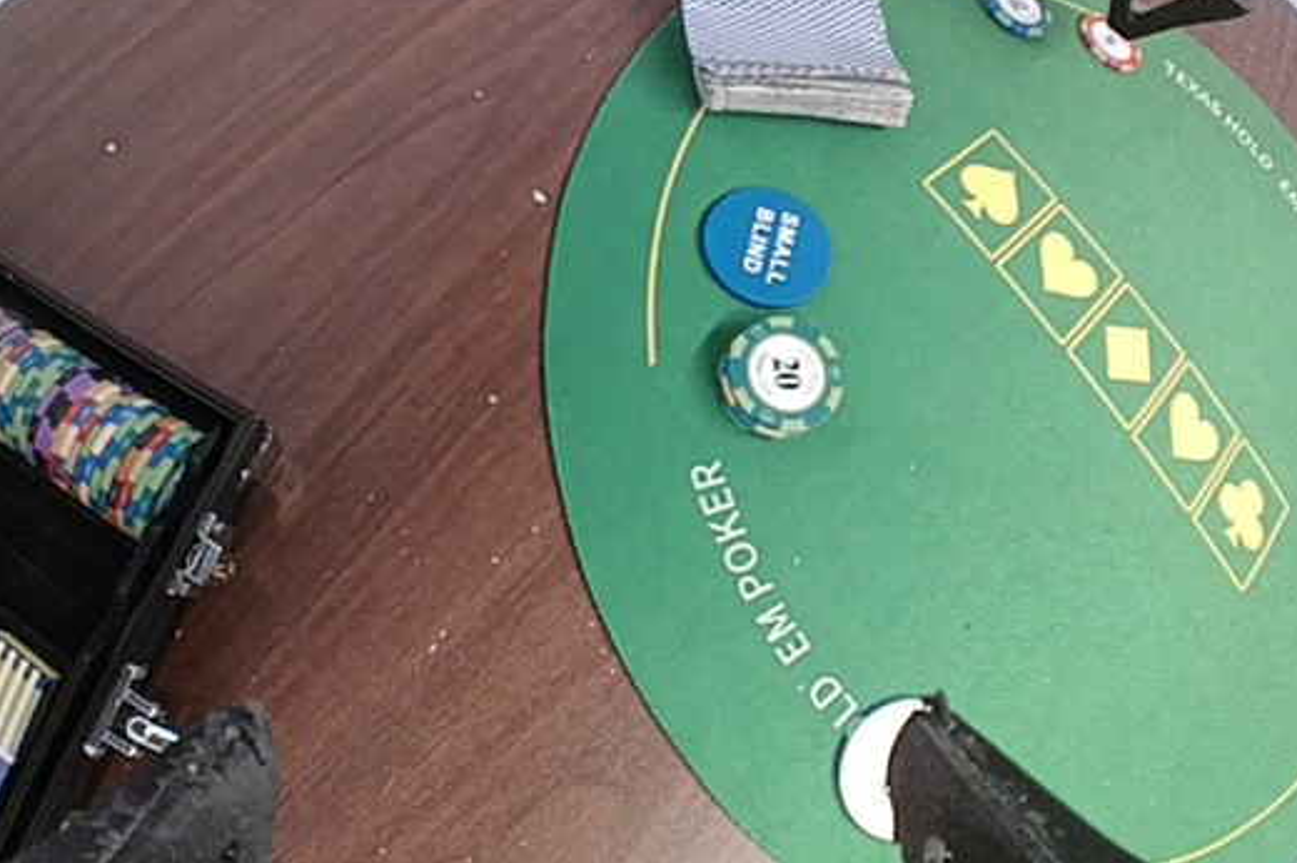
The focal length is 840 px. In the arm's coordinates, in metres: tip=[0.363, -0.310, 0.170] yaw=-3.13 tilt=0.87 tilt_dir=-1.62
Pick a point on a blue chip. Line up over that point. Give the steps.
Blue chip: at (764, 243)
Spot straight below the gripper: (552, 724)
Offset right in the image ≈ 0.076 m
Offset up in the image ≈ 0.163 m
Image right, in the arm's axes = (cos(yaw), sin(yaw)) = (cos(-3.13), sin(-3.13)) = (-1.000, -0.012)
Image up, in the arm's axes = (-sin(yaw), cos(yaw)) = (0.012, -1.000)
Move = offset right × image right + offset up × image up = 0.076 × (-1.000, -0.012) + 0.163 × (0.012, -1.000) = (-0.074, -0.164) m
New position = tip + move = (0.363, -0.310) + (-0.074, -0.164) = (0.289, -0.474) m
Length of the move = √((-0.074)² + (-0.164)²) = 0.180 m
Lined up before moving (within 0.02 m)? 0.180 ≥ 0.02, so no
